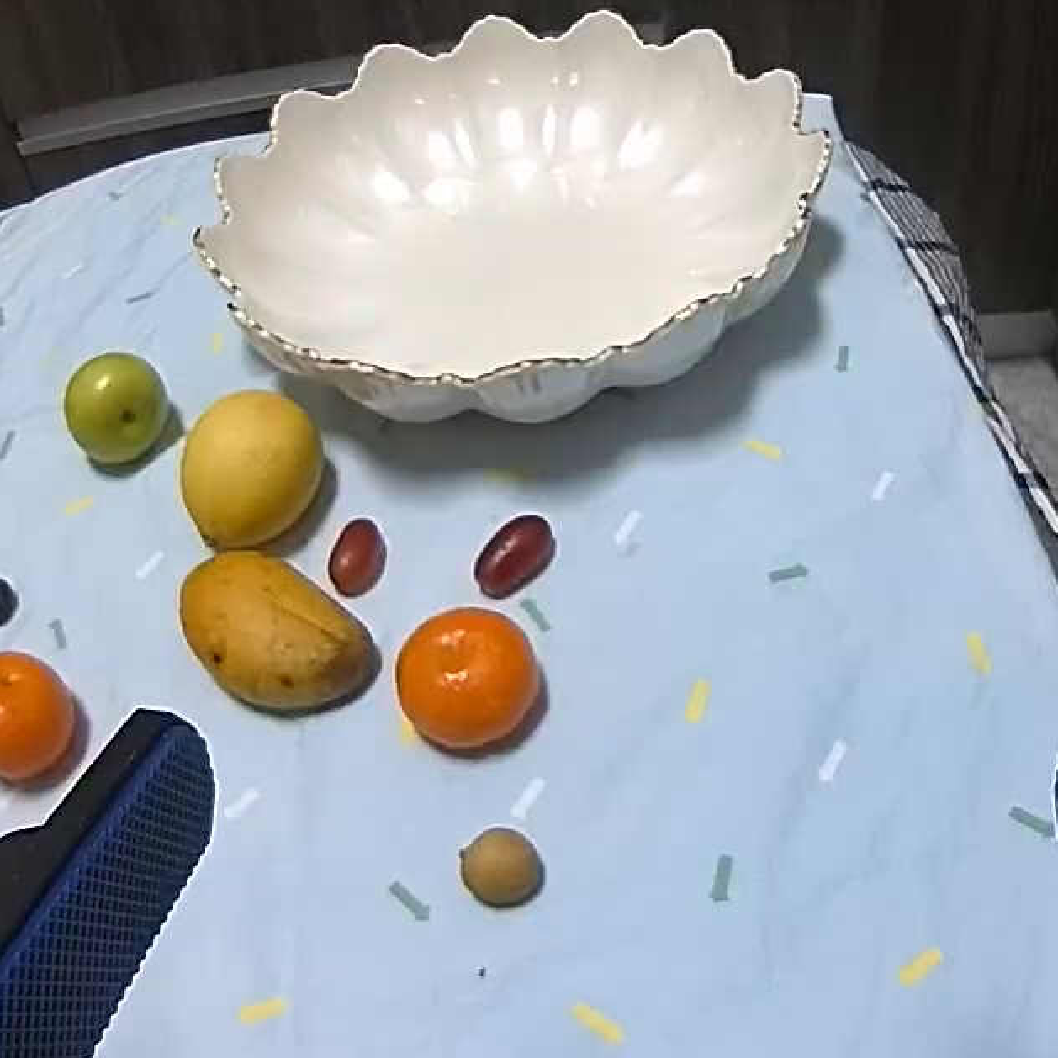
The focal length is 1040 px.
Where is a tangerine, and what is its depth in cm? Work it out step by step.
Position in the image: (463, 671)
Edges: (402, 710), (530, 646)
Size in the image = √((530 − 402)² + (710 − 646)²) = 143 px
Physical size ≈ 4.6 cm
Depth = focal length × physical size ÷ size in the image = 1040 × 4.6 ÷ 143 = 33.5 cm
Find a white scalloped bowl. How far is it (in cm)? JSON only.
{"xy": [518, 224], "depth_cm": 52.2}
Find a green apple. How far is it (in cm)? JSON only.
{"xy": [116, 399], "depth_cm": 40.4}
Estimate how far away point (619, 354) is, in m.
0.370
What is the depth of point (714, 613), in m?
0.357
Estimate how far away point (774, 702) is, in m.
0.330
